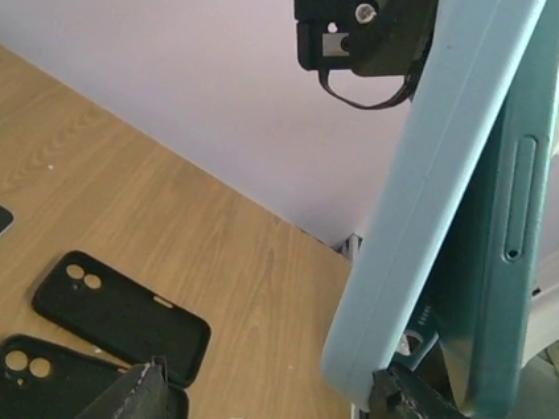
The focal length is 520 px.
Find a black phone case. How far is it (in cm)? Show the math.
Pixel: (119, 315)
Edges: (47, 275), (201, 361)
Span in pixels = √((201 − 47)² + (361 − 275)²) = 176 px
Physical span ≈ 15.1 cm
Depth = focal length × physical span ÷ span in pixels = 520 × 15.1 ÷ 176 = 44.6 cm
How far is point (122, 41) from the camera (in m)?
0.69
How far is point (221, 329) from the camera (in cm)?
51.2
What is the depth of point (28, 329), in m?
0.40
